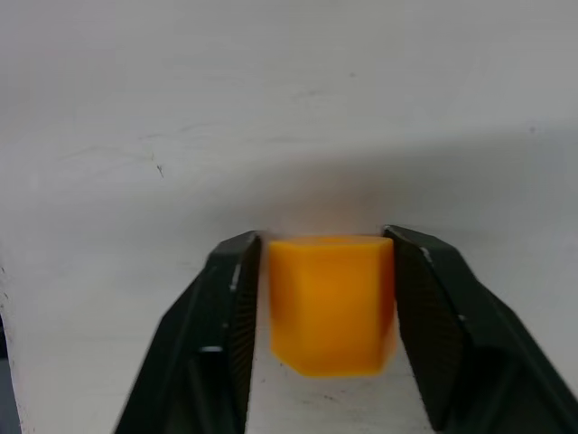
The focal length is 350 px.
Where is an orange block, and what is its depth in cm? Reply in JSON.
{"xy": [330, 303], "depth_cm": 7.9}
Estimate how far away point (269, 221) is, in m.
0.097
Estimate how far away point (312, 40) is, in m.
0.095
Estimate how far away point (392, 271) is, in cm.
8.6
